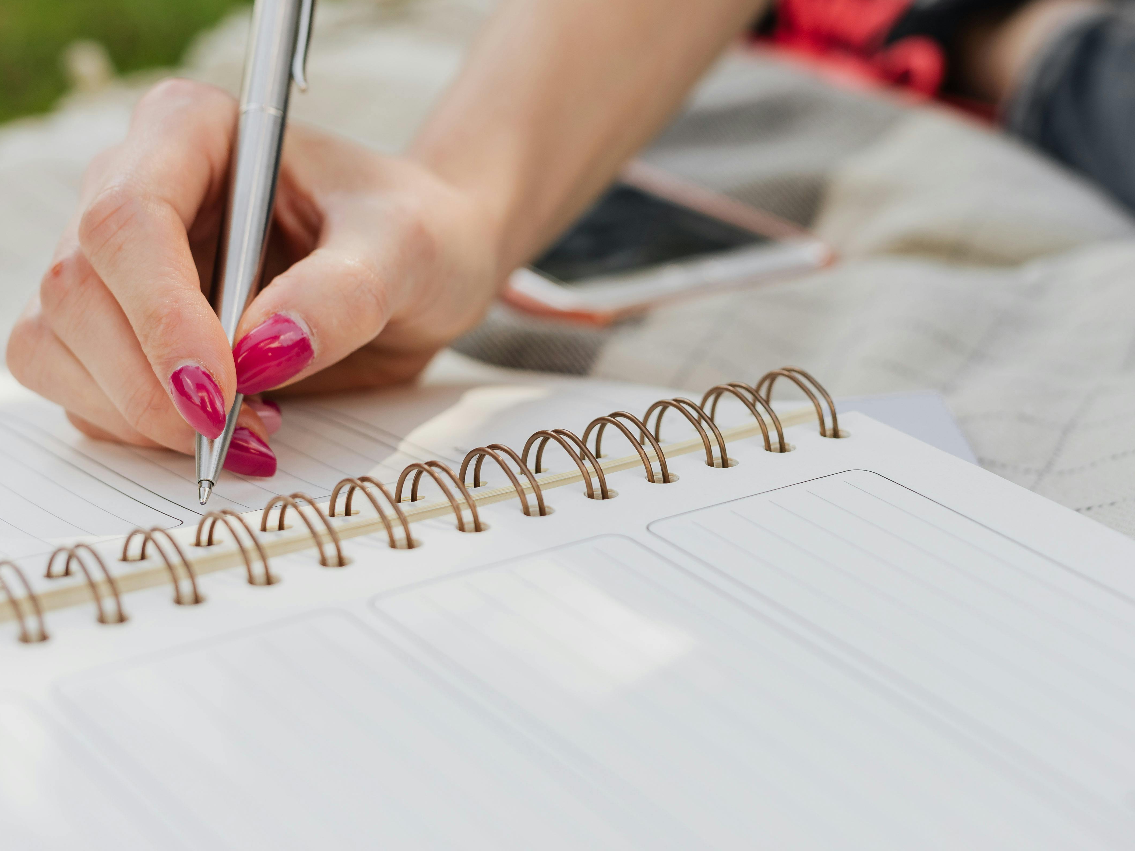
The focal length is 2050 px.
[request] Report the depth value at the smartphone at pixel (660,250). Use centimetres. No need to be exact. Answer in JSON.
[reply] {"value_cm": 61}
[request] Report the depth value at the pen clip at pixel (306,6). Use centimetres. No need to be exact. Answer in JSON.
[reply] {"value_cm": 46}
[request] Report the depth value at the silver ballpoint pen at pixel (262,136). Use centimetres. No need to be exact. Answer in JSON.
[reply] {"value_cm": 43}
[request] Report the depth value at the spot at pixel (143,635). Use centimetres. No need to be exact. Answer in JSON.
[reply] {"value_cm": 34}
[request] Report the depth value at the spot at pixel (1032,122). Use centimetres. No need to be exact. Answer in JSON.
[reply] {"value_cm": 74}
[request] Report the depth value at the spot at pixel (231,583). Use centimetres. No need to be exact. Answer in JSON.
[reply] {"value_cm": 36}
